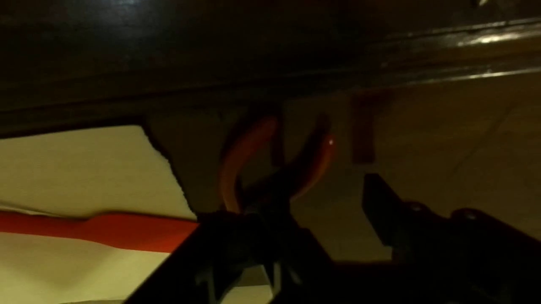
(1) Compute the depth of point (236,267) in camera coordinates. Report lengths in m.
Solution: 0.119 meters
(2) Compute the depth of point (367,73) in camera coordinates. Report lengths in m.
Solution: 0.127 meters
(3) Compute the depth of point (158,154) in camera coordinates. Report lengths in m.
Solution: 0.161 meters
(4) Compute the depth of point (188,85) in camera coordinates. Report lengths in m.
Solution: 0.130 meters
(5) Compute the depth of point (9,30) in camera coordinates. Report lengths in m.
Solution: 0.115 meters
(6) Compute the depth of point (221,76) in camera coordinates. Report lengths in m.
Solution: 0.128 meters
